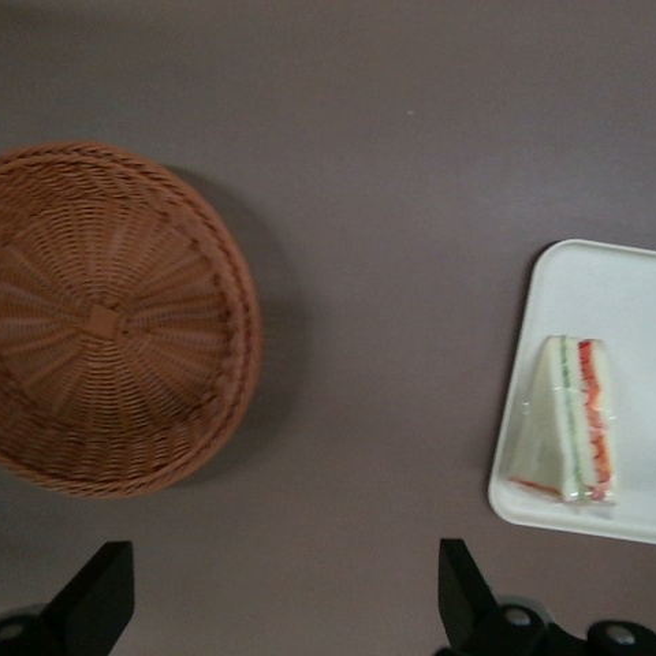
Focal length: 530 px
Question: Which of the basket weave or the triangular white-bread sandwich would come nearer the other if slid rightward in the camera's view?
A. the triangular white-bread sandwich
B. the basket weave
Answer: B

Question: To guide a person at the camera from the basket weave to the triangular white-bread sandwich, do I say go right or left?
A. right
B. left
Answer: A

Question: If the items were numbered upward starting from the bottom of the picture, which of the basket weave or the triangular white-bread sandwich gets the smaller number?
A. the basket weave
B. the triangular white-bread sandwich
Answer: B

